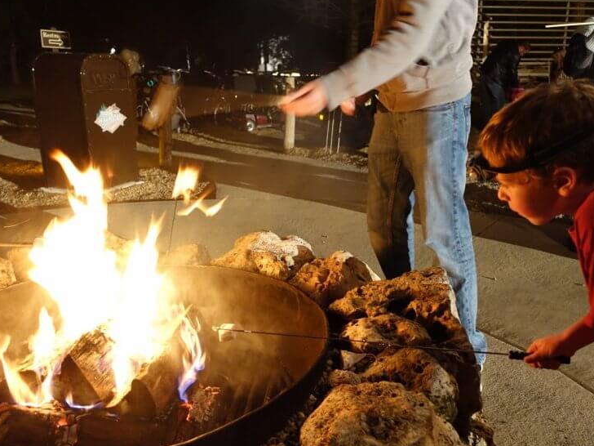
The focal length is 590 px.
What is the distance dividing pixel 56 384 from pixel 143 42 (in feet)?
87.5

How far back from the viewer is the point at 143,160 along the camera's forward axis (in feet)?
28.7

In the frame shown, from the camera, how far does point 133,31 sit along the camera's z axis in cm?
2709

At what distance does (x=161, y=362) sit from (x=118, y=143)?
513cm

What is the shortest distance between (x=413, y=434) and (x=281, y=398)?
43 centimetres

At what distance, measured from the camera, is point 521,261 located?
177 inches

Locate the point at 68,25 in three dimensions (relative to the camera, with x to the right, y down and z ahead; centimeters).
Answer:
(-1086, -940, 2910)

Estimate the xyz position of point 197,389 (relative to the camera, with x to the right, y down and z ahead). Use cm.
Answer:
(-39, 66, 236)

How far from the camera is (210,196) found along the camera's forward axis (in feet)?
20.8

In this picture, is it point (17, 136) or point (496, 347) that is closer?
point (496, 347)

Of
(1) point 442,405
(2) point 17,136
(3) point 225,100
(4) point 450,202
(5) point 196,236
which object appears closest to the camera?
(1) point 442,405

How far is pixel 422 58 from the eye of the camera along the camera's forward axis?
2597 mm

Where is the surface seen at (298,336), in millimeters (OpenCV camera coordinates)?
(7, 469, 2423)

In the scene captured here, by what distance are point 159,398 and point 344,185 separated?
17.5ft

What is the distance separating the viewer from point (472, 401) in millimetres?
2271

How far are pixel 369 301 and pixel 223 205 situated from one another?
3.47 metres

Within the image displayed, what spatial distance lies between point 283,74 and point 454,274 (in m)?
10.4

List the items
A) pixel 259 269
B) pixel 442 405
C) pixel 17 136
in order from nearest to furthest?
1. pixel 442 405
2. pixel 259 269
3. pixel 17 136

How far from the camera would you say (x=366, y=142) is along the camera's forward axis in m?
10.0

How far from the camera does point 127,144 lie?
6.95 meters

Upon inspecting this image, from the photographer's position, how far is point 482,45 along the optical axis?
1604 cm

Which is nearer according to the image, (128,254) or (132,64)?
(128,254)

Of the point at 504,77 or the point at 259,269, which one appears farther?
the point at 504,77
